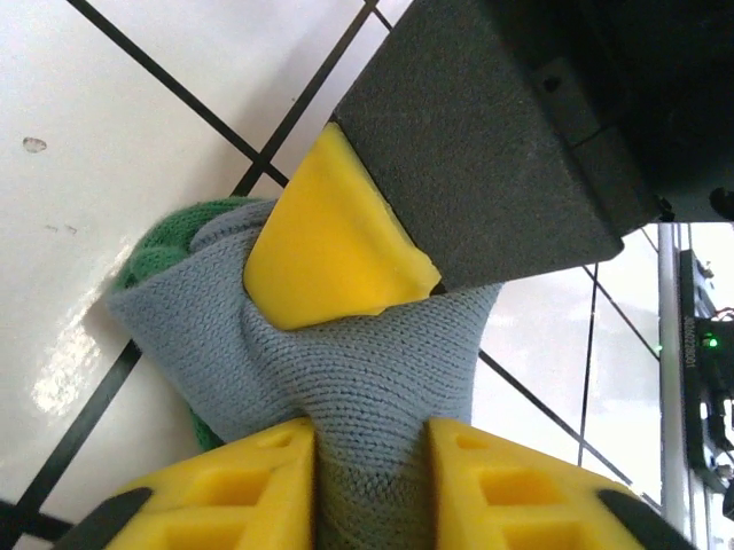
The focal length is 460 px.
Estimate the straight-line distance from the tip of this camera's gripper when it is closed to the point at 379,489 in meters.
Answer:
0.015

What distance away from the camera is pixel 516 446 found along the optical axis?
78 mm

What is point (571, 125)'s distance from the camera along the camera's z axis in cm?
6.4

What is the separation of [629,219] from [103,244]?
10.6cm

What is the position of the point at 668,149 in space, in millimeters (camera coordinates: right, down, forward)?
(45, -19, 67)

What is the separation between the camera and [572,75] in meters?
0.063

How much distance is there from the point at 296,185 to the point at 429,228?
0.025m

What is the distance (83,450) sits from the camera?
92 millimetres

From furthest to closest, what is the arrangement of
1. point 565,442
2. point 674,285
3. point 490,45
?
point 674,285, point 565,442, point 490,45

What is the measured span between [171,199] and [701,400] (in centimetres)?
37.7

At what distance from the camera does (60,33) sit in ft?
0.346

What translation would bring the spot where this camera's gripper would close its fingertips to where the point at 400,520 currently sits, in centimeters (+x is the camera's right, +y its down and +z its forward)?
(0.5, 0.9, -1.4)

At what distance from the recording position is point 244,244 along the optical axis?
0.100 metres

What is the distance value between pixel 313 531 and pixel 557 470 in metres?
0.047

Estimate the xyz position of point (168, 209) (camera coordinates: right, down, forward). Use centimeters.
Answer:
(-4.9, -1.7, 11.3)

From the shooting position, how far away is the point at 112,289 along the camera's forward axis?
0.101 m

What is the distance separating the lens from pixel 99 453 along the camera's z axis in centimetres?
9.3

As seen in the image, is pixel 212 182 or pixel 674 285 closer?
pixel 212 182

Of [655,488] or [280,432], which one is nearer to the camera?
[280,432]

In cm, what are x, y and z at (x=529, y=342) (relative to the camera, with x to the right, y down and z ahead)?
(7.6, 3.0, 21.0)

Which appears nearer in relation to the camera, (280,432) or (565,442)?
(280,432)

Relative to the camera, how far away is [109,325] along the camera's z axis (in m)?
0.099

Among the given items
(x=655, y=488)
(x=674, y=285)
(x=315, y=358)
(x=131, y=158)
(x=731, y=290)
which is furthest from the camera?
(x=731, y=290)

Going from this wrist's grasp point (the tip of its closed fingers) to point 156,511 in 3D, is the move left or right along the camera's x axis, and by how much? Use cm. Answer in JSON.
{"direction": "left", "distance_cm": 2.9}

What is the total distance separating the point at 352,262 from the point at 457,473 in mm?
38

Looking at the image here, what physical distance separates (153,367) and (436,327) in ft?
0.214

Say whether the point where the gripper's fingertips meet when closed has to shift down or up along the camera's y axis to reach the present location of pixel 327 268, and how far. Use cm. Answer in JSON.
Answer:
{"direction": "up", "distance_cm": 3.6}
